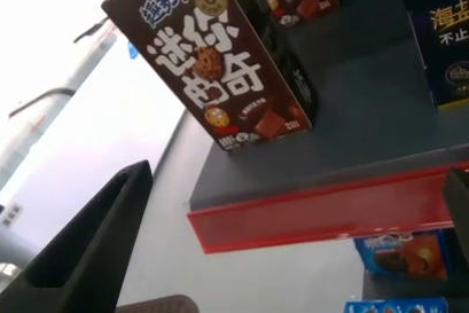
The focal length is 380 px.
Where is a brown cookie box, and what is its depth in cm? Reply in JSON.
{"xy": [212, 44], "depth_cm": 24.9}
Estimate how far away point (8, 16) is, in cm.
213.3
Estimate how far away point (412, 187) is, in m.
0.225
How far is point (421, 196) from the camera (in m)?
0.227
